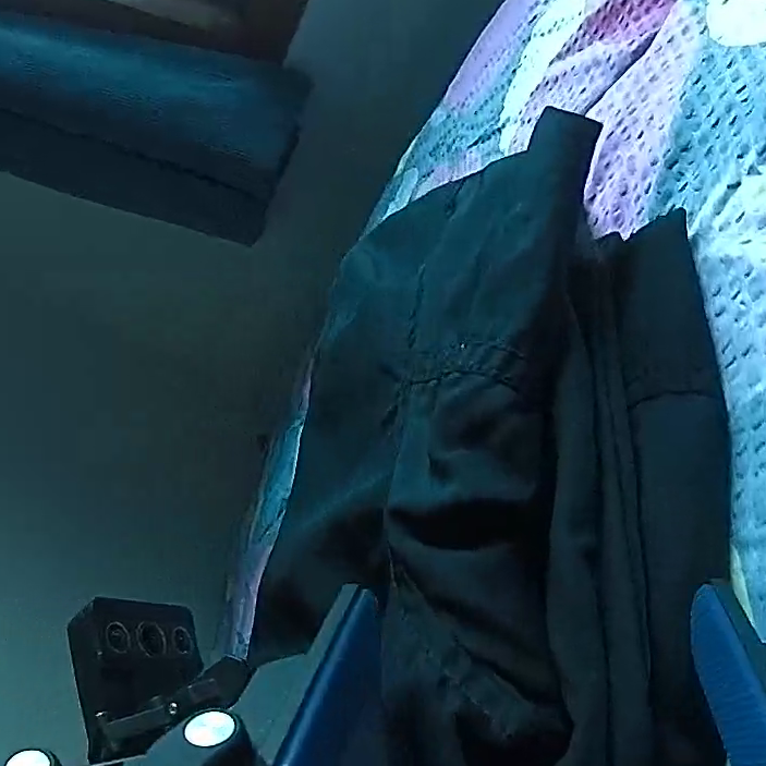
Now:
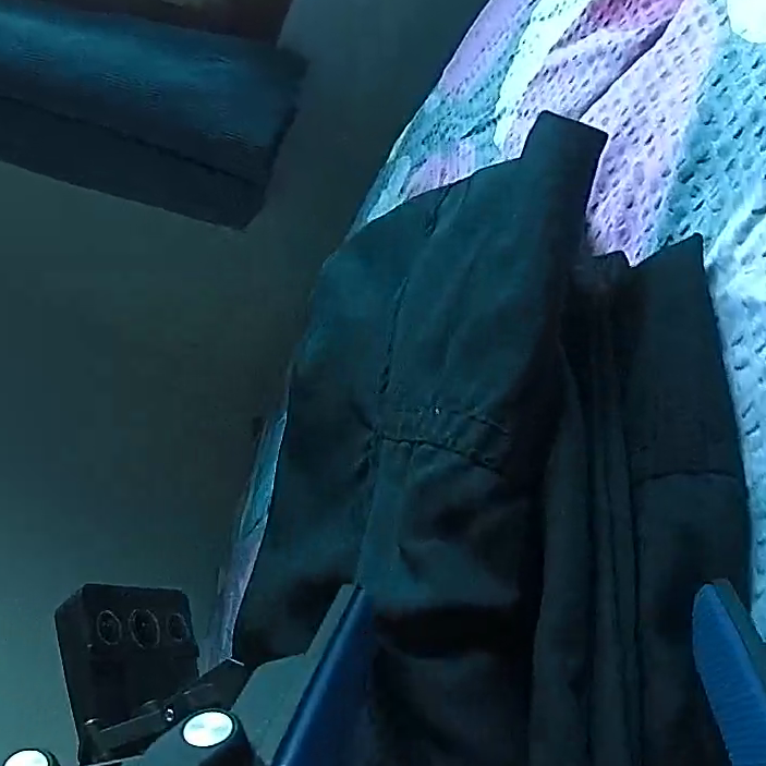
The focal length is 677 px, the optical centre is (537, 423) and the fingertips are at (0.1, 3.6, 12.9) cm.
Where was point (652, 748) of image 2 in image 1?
[657, 622]
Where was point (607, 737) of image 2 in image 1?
[618, 602]
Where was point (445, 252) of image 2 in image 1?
[465, 227]
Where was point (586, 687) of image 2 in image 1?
[598, 559]
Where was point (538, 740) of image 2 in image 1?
[555, 606]
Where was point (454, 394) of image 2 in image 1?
[478, 331]
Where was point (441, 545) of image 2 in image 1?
[466, 453]
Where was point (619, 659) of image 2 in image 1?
[625, 540]
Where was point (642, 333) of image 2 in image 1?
[635, 289]
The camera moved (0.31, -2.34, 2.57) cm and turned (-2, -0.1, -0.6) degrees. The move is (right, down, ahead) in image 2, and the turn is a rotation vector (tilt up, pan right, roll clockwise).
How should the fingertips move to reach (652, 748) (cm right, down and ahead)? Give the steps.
Match in image 1: (657, 622)
Lens distortion: too large to triangulate
Depth ≈ 12.6 cm
Right of the camera ≈ 2.4 cm
Down from the camera ≈ 6.7 cm
From the fingertips = (right, down, depth) - fingertips = (2.4, 6.7, 12.6) - (0.1, 3.6, 12.9) = (2.3, 3.1, -0.3) cm
Between the fingers? no
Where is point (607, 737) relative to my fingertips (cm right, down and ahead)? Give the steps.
Match in image 1: (618, 602)
Lens distortion: too large to triangulate
Depth ≈ 12.7 cm
Right of the camera ≈ 1.4 cm
Down from the camera ≈ 6.4 cm
From the fingertips = (right, down, depth) - fingertips = (1.4, 6.4, 12.7) - (0.1, 3.6, 12.9) = (1.3, 2.8, -0.2) cm
Between the fingers? no
